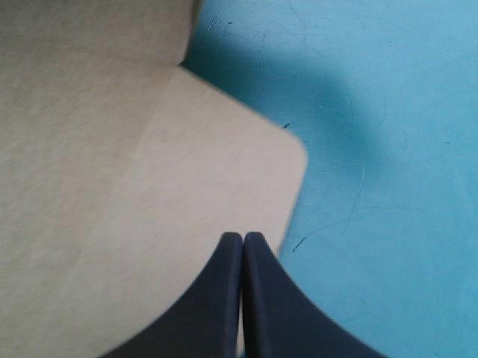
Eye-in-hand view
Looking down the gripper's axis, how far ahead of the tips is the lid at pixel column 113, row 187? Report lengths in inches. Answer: 4.4
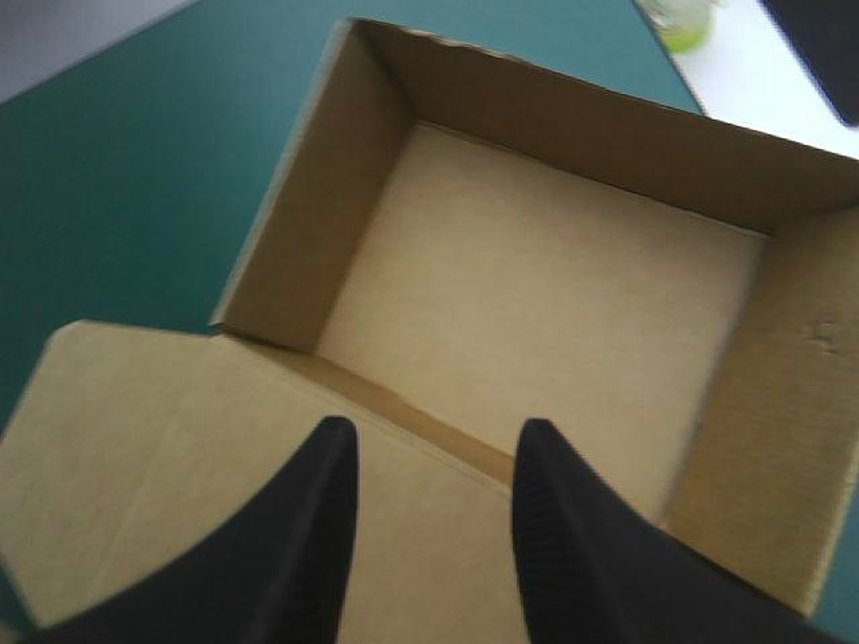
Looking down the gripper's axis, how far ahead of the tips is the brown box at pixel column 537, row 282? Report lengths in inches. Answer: 11.2
